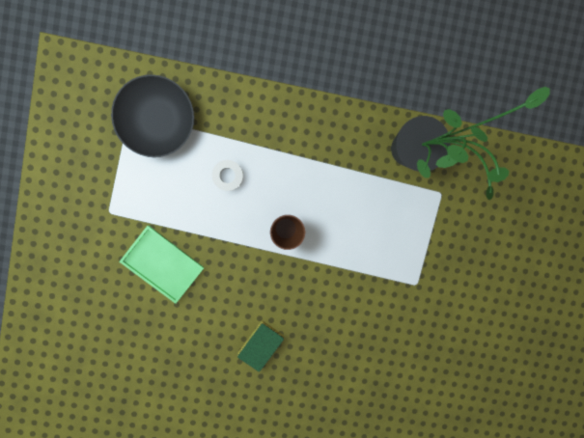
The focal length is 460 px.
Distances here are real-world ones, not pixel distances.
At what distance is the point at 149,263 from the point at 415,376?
64.6 centimetres

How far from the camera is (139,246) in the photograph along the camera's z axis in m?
0.971

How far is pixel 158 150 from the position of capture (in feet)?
3.098

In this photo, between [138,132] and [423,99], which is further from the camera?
[423,99]

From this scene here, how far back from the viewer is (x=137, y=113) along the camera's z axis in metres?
0.952

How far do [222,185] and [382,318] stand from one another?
458mm

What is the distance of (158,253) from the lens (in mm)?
974

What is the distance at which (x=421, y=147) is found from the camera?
895 millimetres

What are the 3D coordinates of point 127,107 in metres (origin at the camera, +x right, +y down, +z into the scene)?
(-0.332, -0.225, 0.941)

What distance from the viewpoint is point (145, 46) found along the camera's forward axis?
1838 millimetres

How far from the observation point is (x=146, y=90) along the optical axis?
941 millimetres

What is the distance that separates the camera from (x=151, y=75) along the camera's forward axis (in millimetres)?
915

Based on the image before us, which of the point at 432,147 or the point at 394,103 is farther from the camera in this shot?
the point at 394,103

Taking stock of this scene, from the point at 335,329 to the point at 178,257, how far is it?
1.246 feet

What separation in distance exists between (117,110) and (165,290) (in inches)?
15.05

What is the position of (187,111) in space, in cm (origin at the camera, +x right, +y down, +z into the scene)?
(-21.1, -21.7, 94.0)

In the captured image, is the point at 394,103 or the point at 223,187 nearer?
the point at 223,187
